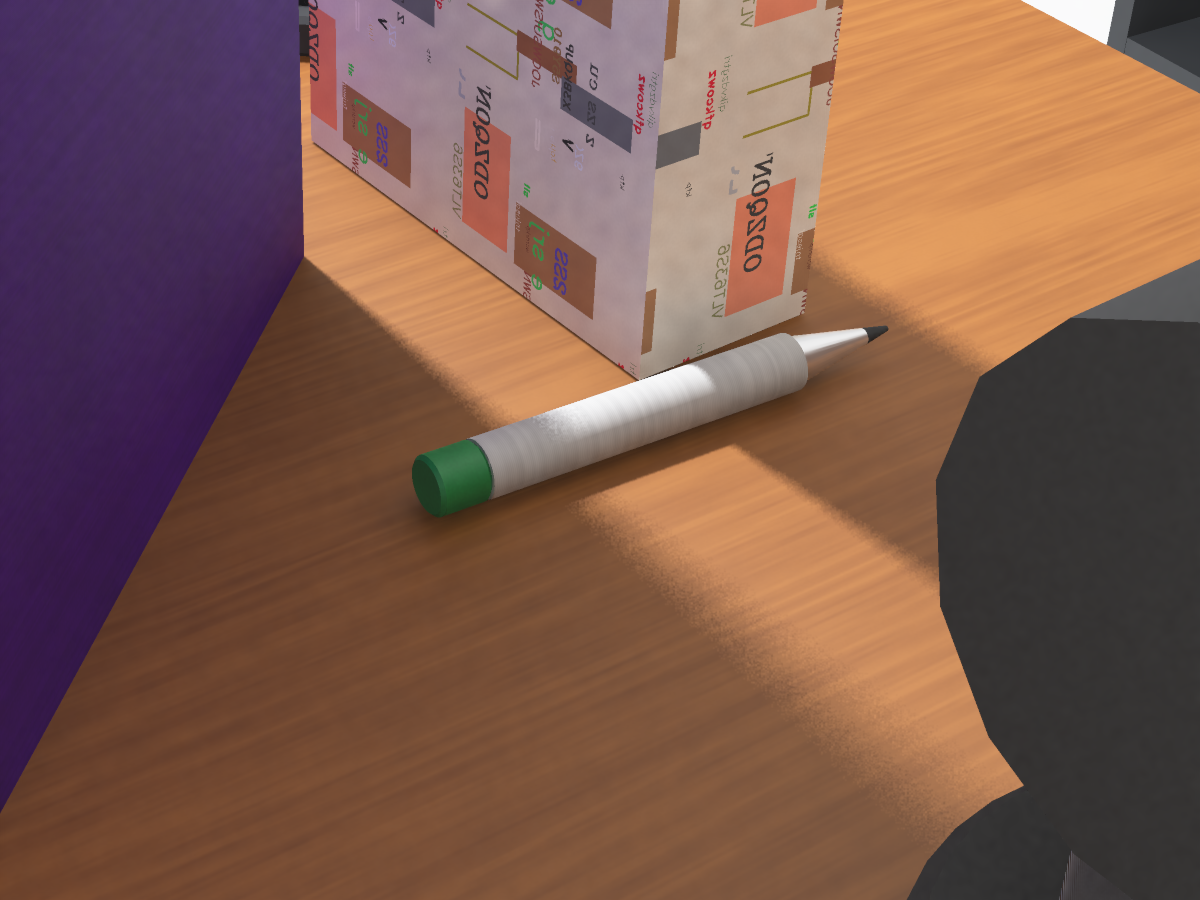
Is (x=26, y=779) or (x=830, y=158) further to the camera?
(x=830, y=158)

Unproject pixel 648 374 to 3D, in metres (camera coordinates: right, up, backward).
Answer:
(0.013, 0.020, -0.606)

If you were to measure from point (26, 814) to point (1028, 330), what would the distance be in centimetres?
30.7

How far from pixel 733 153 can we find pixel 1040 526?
27.1cm

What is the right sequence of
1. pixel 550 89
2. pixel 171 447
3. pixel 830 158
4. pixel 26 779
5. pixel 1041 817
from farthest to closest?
pixel 830 158
pixel 550 89
pixel 171 447
pixel 26 779
pixel 1041 817

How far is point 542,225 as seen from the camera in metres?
0.616

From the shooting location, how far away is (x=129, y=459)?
1.695 ft

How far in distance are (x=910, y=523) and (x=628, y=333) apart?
0.301ft

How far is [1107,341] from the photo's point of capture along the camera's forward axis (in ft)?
1.001

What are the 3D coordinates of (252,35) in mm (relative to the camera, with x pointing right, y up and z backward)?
(-84, 101, -565)

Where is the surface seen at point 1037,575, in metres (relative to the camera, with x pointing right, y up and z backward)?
(0.062, -0.018, -0.331)

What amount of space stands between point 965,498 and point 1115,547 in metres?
0.028

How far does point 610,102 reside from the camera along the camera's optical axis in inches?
22.57

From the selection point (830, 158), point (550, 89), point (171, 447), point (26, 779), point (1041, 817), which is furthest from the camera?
point (830, 158)

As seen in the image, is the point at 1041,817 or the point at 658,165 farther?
the point at 658,165

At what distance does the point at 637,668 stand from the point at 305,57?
1.012 feet

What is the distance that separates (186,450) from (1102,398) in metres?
0.301

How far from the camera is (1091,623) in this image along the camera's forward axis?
1.069ft

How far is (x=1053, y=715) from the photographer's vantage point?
1.112 feet

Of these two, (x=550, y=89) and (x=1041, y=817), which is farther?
(x=550, y=89)

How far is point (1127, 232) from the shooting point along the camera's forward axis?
683 millimetres

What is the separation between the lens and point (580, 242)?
0.604 meters

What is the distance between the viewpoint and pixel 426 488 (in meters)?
0.550
